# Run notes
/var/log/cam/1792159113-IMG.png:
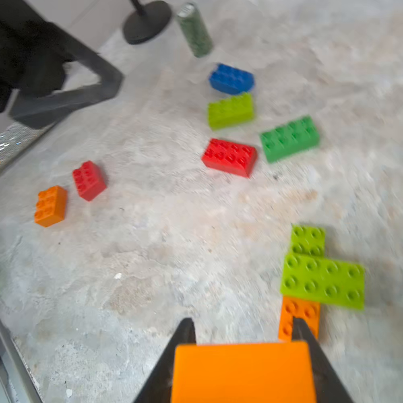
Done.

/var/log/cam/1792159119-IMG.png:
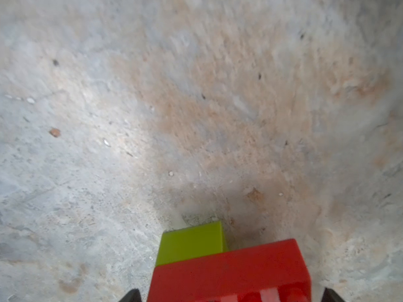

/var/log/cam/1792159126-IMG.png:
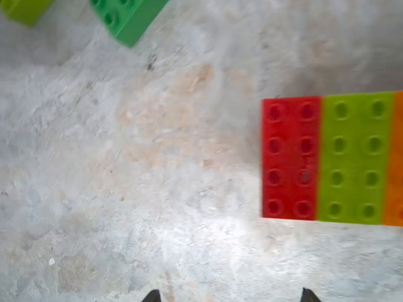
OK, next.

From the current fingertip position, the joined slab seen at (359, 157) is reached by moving sixty-seven millimetres right, forty-two millimetres up and forty-four millimetres forward.
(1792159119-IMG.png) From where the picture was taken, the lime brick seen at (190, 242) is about one hundred seven millimetres away.
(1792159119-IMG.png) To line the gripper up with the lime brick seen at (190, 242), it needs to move nineteen millimetres left.
